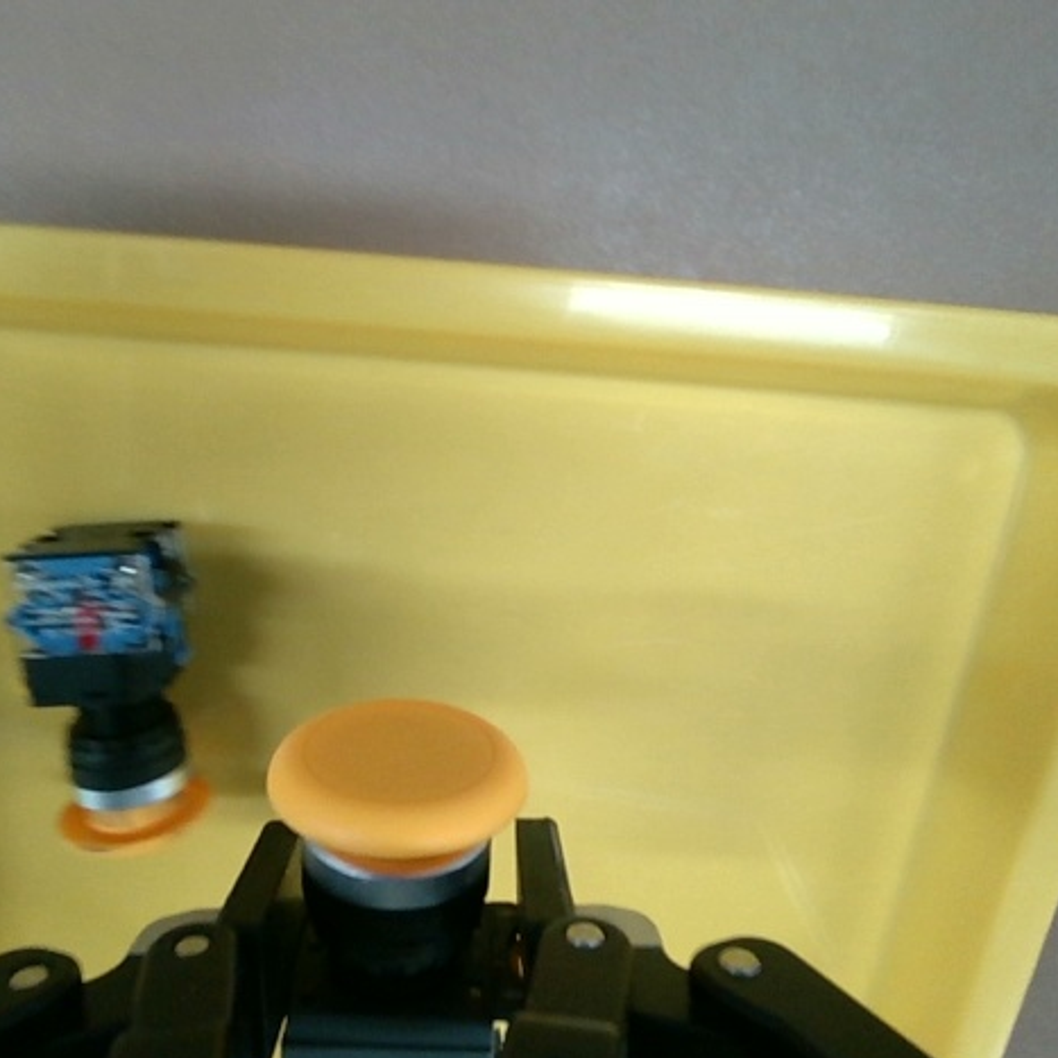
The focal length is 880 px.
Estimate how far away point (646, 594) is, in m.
0.23
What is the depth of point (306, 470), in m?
0.22
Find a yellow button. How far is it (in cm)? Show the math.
Position in the image: (399, 782)
Endpoints: (268, 786), (526, 786)
Apparent span = 526 − 268 = 258 px
Physical span ≈ 3.9 cm
Distance = focal length × physical span ÷ apparent span = 880 × 3.9 ÷ 258 = 13.3 cm
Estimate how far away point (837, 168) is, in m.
0.20
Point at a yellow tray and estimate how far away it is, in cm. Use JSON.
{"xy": [796, 576], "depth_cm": 23.0}
